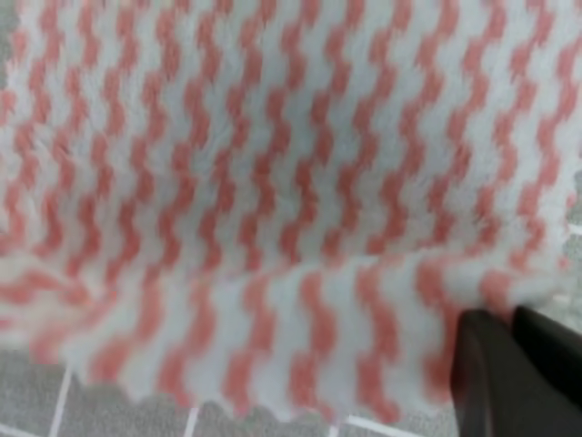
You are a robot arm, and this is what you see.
Could you estimate how far pixel (23, 378) is from the camera? In cm, please.
Approximately 20.1 centimeters
Could you estimate how far pixel (65, 376) is from the camera? In cm, please.
Approximately 19.9 centimeters
Could you estimate how far pixel (35, 381) is from the camera? In cm, please.
Approximately 20.1 centimeters
Could you estimate how far pixel (23, 398) is from the camera? In cm, please.
Approximately 20.1 centimeters
Pixel (23, 398) is how far from pixel (65, 376)? In cm, please.
Approximately 1.8 centimeters
Between pixel (23, 378) and pixel (35, 381), how far is it? In cm, please.
Approximately 0.5 centimeters
